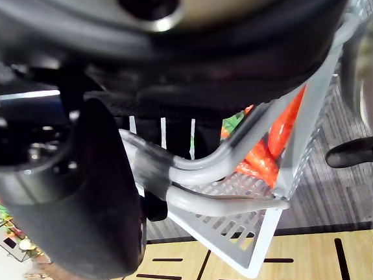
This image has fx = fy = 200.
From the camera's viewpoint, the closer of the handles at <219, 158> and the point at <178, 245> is the handles at <219, 158>.
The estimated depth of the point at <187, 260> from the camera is 818 mm.
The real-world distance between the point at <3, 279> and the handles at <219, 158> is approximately 1928 mm.
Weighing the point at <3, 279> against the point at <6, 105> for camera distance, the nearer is the point at <6, 105>.
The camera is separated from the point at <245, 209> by 106 mm.
